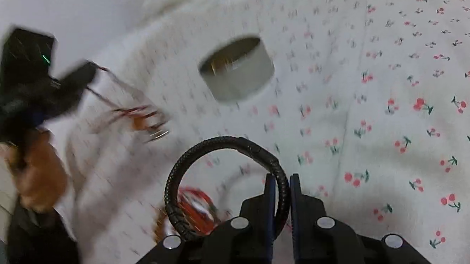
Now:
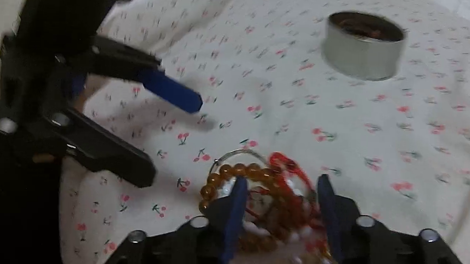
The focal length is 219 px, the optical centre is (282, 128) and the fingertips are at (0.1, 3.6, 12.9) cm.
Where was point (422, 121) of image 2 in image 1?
[291, 113]
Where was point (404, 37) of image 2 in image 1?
[260, 45]
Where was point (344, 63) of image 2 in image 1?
[223, 94]
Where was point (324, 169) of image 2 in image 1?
[216, 188]
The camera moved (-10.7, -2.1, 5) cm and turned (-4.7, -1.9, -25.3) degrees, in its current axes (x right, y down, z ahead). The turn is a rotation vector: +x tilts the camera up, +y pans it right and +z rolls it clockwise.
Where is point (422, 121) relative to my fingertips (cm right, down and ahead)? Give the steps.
Same point in image 1: (291, 113)
Lens distortion: too large to triangulate
Estimated depth ≈ 17.7 cm
Right of the camera ≈ 13.3 cm
Down from the camera ≈ -0.7 cm
Offset = (right, down, depth) - fingertips = (13.3, -0.7, 17.7) - (0.1, 3.6, 12.9) = (13.2, -4.3, 4.8) cm
Between the fingers? no
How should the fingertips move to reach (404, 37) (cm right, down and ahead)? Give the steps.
Same point in image 1: (260, 45)
Lens distortion: too large to triangulate
Estimated depth ≈ 20.3 cm
Right of the camera ≈ 13.8 cm
Down from the camera ≈ -10.3 cm
Offset = (right, down, depth) - fingertips = (13.8, -10.3, 20.3) - (0.1, 3.6, 12.9) = (13.7, -13.9, 7.4) cm
Between the fingers? no
